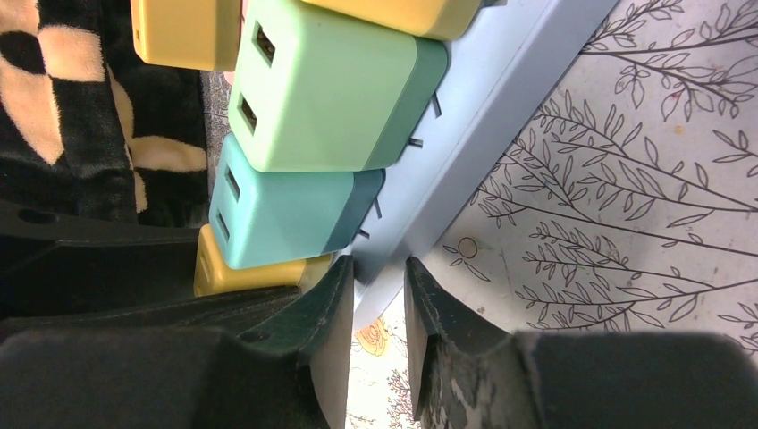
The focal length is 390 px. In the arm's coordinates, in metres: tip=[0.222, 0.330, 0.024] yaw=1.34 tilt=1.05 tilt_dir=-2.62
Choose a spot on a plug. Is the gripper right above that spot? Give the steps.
Plug: at (338, 79)
Spot straight below the gripper: (380, 266)
Gap right in the picture ≈ 0.036 m, ignoring height (the point only appears left of the landing spot because of the viewpoint)
Gap up in the picture ≈ 0.060 m
Picture right, in the arm's axes = (cos(yaw), sin(yaw)) = (cos(1.34), sin(1.34)) = (0.229, 0.973)
Picture up, in the arm's axes = (-sin(yaw), cos(yaw)) = (-0.973, 0.229)
Move = gap right × picture right + gap up × picture up = 0.036 × (0.229, 0.973) + 0.060 × (-0.973, 0.229) = (-0.050, 0.049) m
Target = tip + move = (0.222, 0.330) + (-0.050, 0.049) = (0.172, 0.379) m
Length of the move = √((-0.050)² + 0.049²) = 0.070 m
Lined up (within 0.02 m)? 0.070 ≥ 0.02, so no
